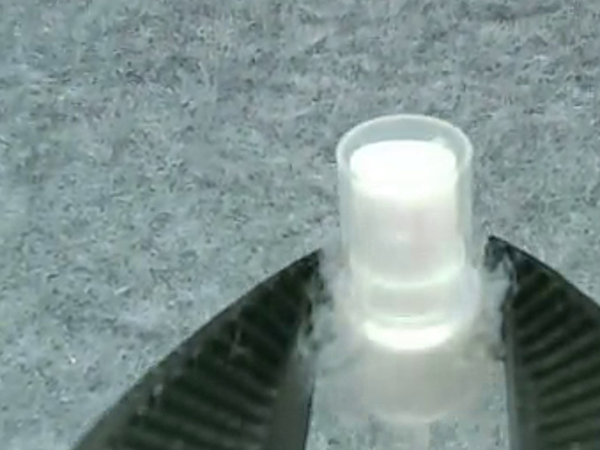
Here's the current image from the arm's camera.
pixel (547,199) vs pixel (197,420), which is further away pixel (547,199)
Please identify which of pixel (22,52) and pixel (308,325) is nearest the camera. pixel (308,325)
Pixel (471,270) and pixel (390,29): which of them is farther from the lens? pixel (390,29)
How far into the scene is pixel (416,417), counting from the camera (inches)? 4.7
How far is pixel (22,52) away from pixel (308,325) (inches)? 5.4
